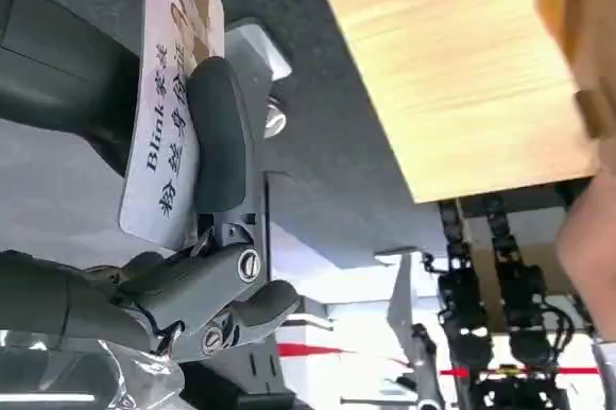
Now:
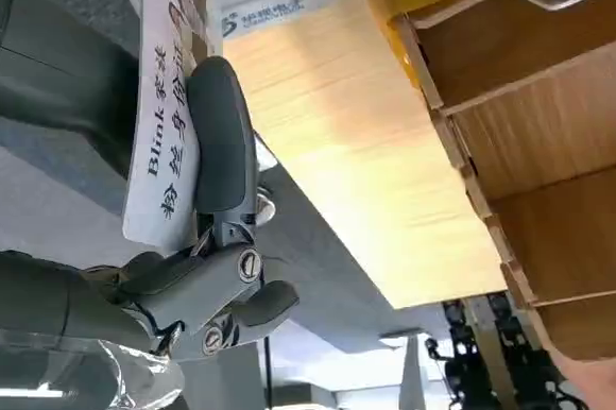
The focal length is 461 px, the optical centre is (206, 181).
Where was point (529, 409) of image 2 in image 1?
[513, 318]
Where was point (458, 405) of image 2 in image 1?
[447, 313]
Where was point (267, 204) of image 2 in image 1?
[278, 115]
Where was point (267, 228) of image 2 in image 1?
[274, 142]
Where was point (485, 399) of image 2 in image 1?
[473, 309]
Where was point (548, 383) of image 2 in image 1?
[535, 295]
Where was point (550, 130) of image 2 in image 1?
out of view
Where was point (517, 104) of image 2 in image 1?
out of view
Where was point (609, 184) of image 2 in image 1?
out of view
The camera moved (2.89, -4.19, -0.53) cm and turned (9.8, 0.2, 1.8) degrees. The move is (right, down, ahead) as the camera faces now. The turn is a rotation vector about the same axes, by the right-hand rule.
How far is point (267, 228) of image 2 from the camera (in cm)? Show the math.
In image 1: (274, 142)
Lens distortion: small
With the camera's turn undone = (274, 142) rotated by (-9.8, -0.2, -1.8) degrees = (272, 219)
Disparity in y = 219 - 228 = -9 px, too small to triangulate
Depth by eye ≈ 202.7 cm
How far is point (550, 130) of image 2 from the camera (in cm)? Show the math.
In image 1: out of view, so can't triangulate
Depth by eye ≈ 19.2 cm
